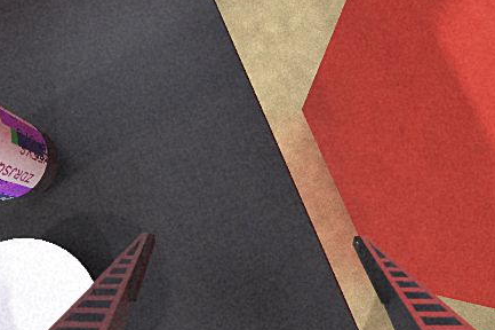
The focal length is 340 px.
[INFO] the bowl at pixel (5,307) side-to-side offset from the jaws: 7.4 inches left.
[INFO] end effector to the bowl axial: 3.0 inches.
